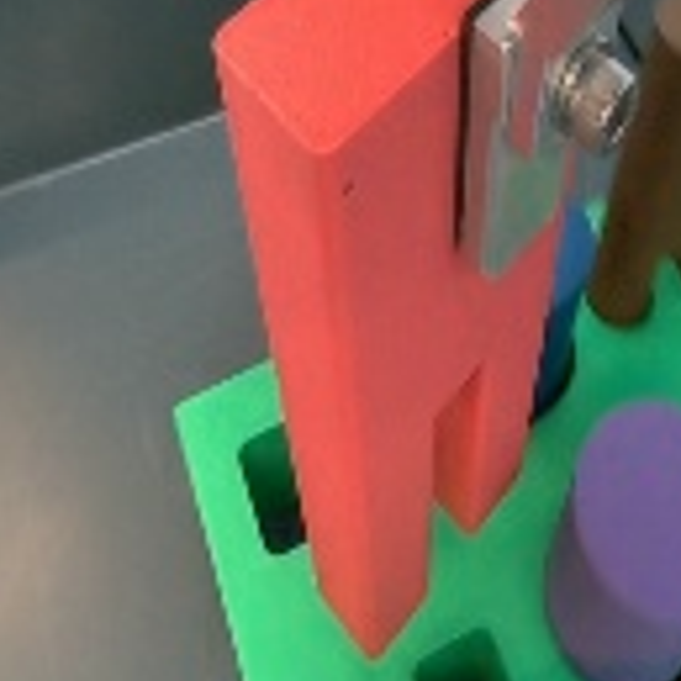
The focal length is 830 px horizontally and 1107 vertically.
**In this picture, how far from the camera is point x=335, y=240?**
The camera is 123 mm from point x=335, y=240.

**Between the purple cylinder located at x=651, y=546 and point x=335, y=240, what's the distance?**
Straight line: 135 mm.

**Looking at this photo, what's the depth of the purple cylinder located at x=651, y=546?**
Somewhere near 215 mm.

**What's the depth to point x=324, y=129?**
Somewhere near 113 mm.

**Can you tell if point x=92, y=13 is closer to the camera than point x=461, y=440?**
No.

